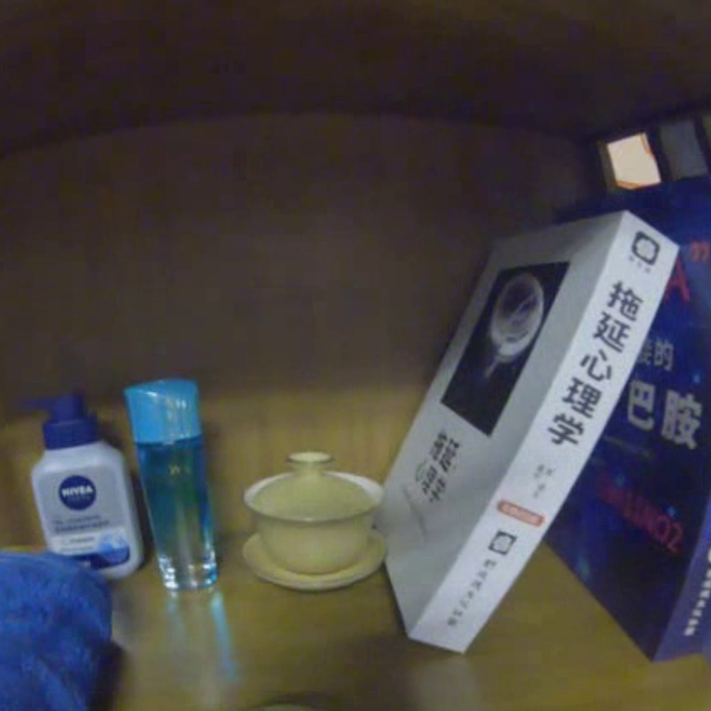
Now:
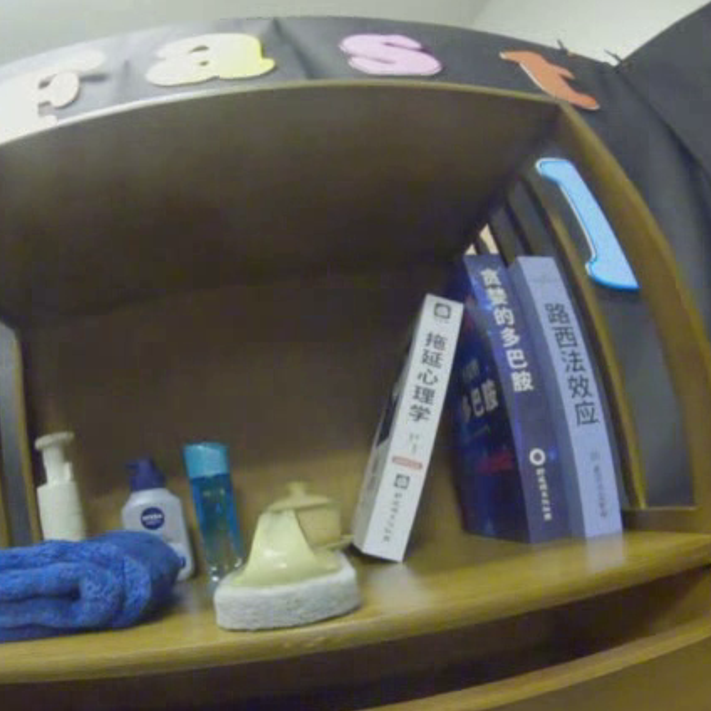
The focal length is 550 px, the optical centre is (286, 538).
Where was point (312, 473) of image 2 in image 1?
[326, 415]
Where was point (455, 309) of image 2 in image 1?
[666, 251]
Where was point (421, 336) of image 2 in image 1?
[603, 286]
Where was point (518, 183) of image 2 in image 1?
out of view
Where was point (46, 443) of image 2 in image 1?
out of view
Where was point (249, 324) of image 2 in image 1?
[260, 169]
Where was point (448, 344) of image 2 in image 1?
[644, 311]
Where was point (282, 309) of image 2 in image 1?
[320, 152]
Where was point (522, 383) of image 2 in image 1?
out of view
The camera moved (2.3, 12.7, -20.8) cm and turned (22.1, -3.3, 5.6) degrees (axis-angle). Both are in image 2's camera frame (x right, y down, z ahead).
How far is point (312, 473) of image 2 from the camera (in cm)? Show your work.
Same point in image 1: (326, 415)
Lens distortion: too large to triangulate
Estimated depth: about 58.9 cm
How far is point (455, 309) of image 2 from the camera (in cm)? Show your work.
Same point in image 1: (666, 251)
Lens distortion: too large to triangulate
Estimated depth: about 40.4 cm
